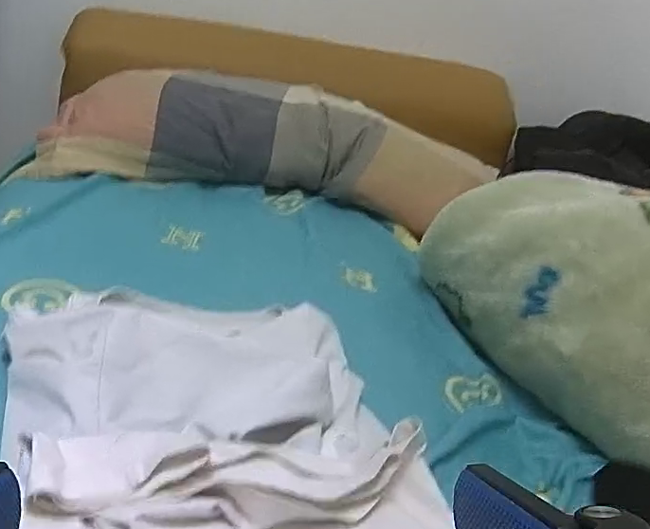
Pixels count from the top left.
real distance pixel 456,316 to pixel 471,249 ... 0.079 meters
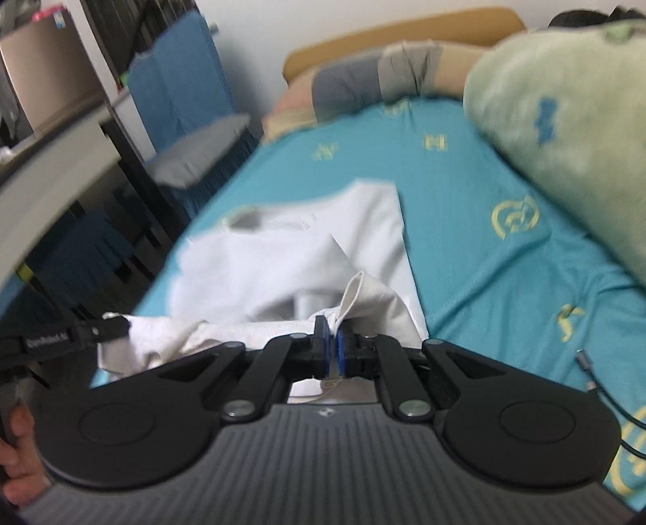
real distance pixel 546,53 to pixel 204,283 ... 0.425 meters
